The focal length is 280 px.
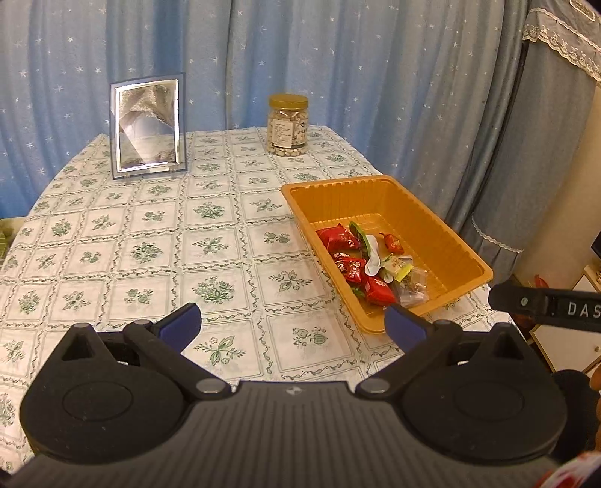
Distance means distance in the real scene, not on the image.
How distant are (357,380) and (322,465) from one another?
0.258 m

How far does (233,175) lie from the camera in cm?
56.7

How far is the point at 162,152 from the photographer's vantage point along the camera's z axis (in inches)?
20.80

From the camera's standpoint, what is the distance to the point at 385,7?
2.287 ft

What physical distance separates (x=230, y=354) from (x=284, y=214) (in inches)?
10.40

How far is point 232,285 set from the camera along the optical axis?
1.155ft

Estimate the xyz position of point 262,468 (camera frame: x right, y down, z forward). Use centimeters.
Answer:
(-0.5, 4.0, 3.7)

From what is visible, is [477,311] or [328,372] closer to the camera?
[328,372]

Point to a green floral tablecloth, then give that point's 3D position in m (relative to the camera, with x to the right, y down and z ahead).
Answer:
[150, 248], at (-0.216, 0.016, 0.388)

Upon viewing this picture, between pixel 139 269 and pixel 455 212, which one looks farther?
pixel 455 212

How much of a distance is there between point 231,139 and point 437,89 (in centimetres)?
88.6

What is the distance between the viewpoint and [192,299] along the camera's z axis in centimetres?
32.6

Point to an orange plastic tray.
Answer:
[443, 229]

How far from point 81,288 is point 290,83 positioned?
0.809m

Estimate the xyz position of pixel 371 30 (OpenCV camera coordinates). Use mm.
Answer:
(274, -727, 764)

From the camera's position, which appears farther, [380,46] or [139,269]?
[380,46]

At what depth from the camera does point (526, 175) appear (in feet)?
2.909

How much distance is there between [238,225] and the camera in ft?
1.465

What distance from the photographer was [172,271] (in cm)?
35.8
